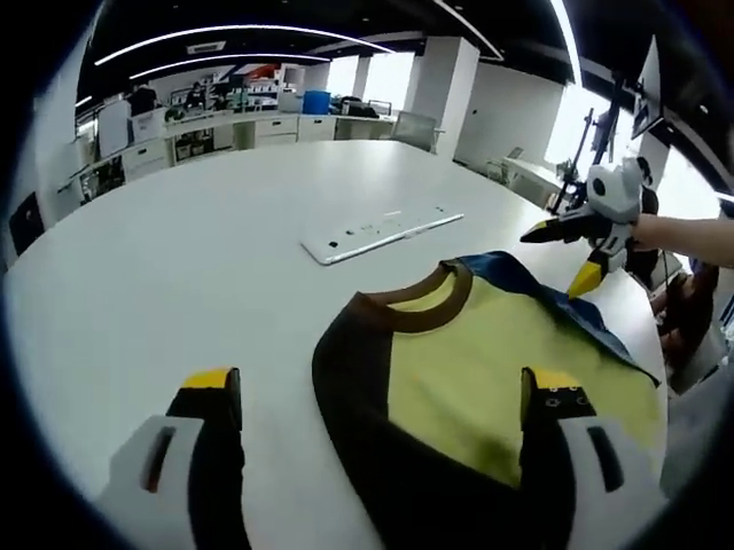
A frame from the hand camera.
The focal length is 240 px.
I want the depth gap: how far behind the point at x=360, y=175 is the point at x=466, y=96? The point at x=466, y=96 sits 277.5 centimeters further back.
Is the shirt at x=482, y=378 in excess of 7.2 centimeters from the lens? Yep.
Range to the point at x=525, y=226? 46.4 centimeters from the camera.
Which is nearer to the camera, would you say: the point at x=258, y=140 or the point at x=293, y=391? The point at x=293, y=391 is closest.
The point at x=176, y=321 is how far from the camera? 16.5 centimeters.
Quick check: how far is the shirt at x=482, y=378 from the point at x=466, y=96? Estimated: 466.9 centimeters.
